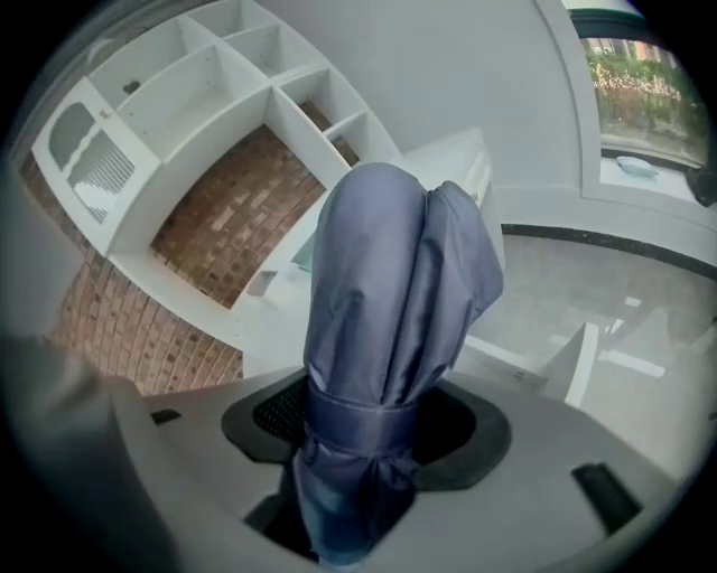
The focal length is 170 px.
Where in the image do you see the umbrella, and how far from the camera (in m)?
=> (392, 326), 0.066 metres
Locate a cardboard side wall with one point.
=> Can't see any cardboard side wall.
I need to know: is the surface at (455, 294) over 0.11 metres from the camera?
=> No.
